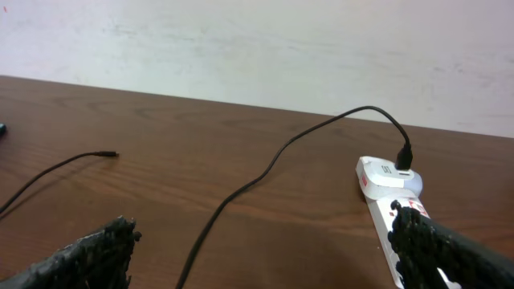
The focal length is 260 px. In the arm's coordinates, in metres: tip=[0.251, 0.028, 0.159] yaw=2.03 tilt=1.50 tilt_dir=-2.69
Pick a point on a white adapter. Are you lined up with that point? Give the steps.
White adapter: pixel (388, 184)
Spot straight below the gripper: below the image
Error right in the image ≈ 0.166 m
Error up in the image ≈ 0.183 m
Image right, in the arm's axes = (cos(yaw), sin(yaw)) = (cos(2.03), sin(2.03)) = (-0.443, 0.896)
Image up, in the arm's axes = (-sin(yaw), cos(yaw)) = (-0.896, -0.443)
Move = error right × image right + error up × image up = 0.166 × (-0.443, 0.896) + 0.183 × (-0.896, -0.443) = (-0.238, 0.068) m
Goal = tip + move = (0.251, 0.028) + (-0.238, 0.068) = (0.013, 0.096) m
Length of the move = √((-0.238)² + 0.068²) = 0.248 m
Lined up (within 0.02 m)? 0.248 ≥ 0.02, so no
